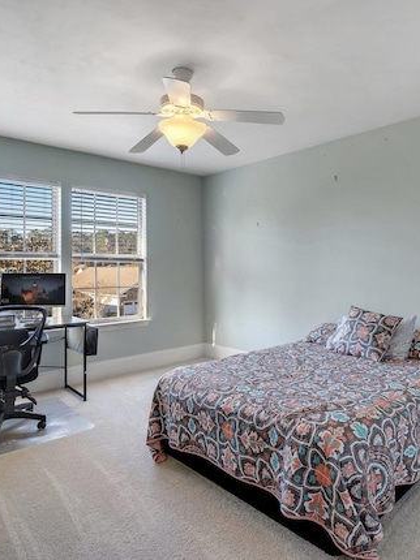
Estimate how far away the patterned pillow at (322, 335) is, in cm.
374.8
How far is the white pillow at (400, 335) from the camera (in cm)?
319.1
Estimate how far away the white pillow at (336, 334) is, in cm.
343.6
